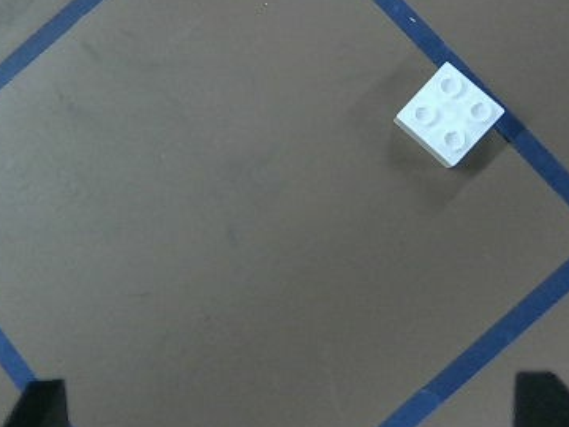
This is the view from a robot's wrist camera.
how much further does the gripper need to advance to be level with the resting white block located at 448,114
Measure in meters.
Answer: Estimated 0.154 meters.
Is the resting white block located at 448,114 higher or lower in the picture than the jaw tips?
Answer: In the picture, the resting white block located at 448,114 appears higher than the jaw tips.
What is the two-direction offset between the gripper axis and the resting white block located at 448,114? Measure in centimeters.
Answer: You'd move 7.8 centimeters right and 4.7 centimeters up.
